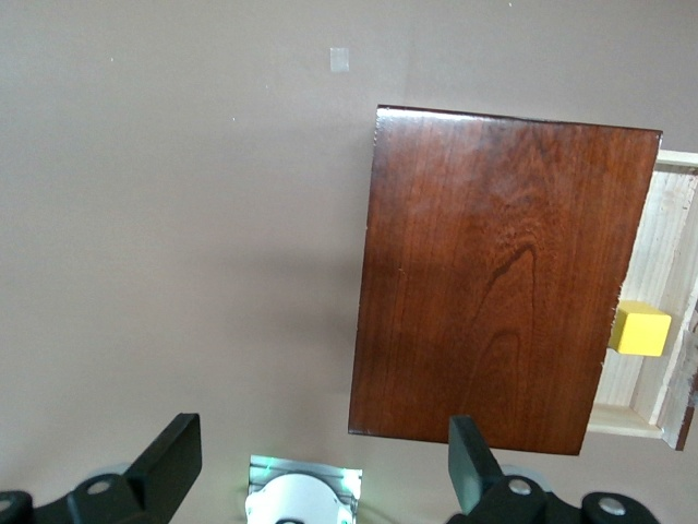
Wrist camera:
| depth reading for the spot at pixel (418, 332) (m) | 0.431 |
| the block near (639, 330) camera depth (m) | 0.460 |
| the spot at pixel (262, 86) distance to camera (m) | 0.577 |
